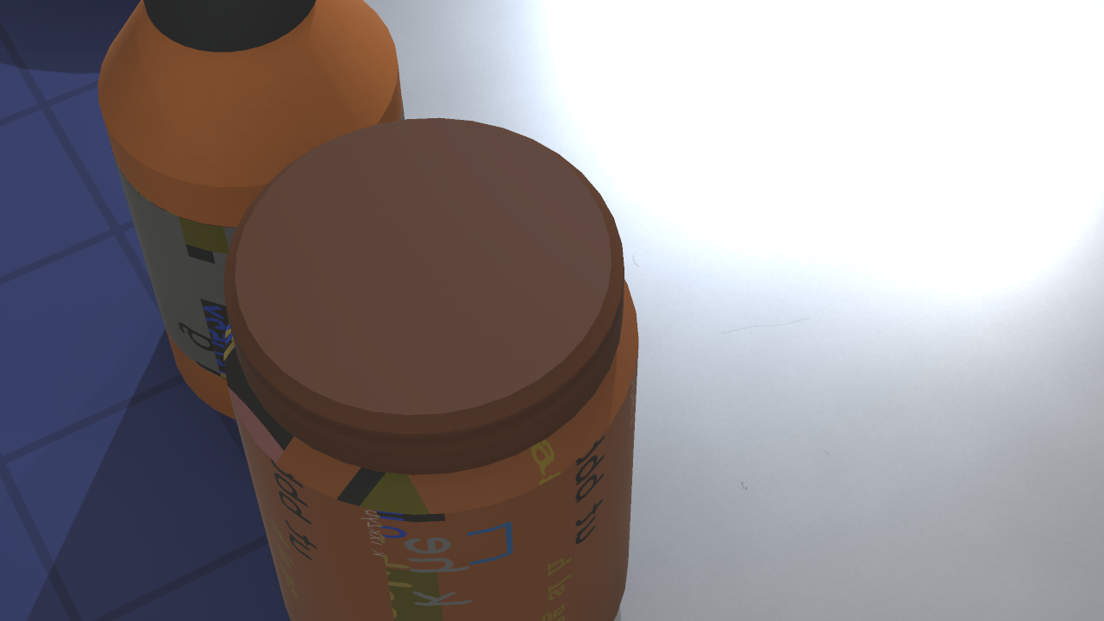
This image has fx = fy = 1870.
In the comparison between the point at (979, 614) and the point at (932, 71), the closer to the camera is the point at (979, 614).
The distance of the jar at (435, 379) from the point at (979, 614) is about fourteen centimetres.
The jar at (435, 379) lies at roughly twenty-seven centimetres from the camera.
